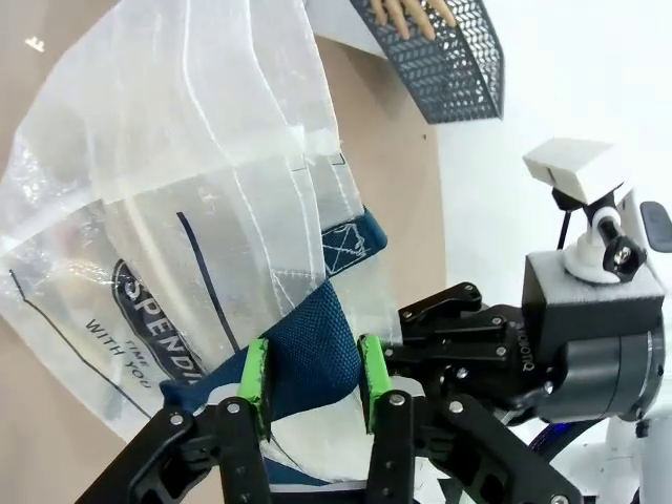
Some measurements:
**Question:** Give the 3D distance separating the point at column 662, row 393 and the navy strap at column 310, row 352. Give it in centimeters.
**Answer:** 16.4

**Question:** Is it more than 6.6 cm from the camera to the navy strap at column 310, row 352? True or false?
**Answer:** true

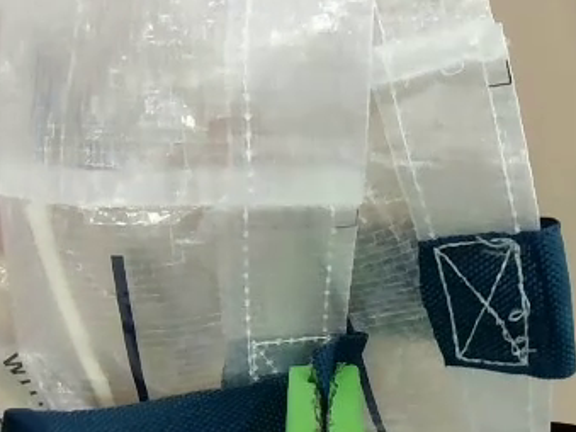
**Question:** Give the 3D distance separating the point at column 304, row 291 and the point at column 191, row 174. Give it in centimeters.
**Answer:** 4.3

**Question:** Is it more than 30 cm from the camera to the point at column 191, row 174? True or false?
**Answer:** false

